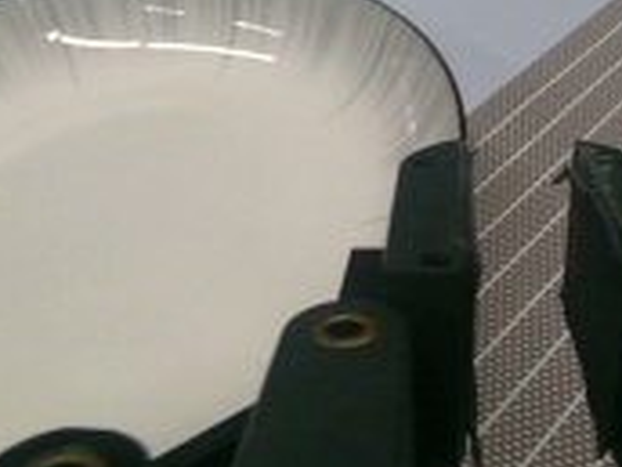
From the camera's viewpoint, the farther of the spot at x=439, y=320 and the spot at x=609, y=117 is the spot at x=609, y=117.
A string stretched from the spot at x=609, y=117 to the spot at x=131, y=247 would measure 151 mm.
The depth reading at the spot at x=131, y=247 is 232 mm.
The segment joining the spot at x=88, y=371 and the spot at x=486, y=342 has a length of 98 mm.
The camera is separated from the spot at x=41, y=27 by 269 mm.
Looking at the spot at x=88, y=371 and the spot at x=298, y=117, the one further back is the spot at x=298, y=117.
